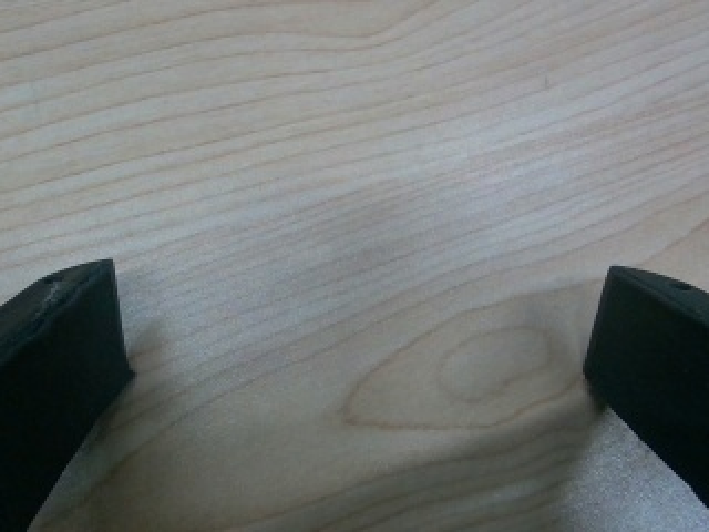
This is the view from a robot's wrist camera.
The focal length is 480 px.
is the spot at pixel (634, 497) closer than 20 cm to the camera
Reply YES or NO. YES.
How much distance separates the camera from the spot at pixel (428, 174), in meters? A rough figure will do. 0.12 m.
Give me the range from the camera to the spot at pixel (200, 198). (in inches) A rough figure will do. 4 in.
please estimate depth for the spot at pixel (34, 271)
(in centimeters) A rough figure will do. 10 cm.
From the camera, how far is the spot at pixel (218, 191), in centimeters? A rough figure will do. 11 cm.
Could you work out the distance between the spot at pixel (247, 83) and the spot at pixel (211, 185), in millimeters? 33 mm.
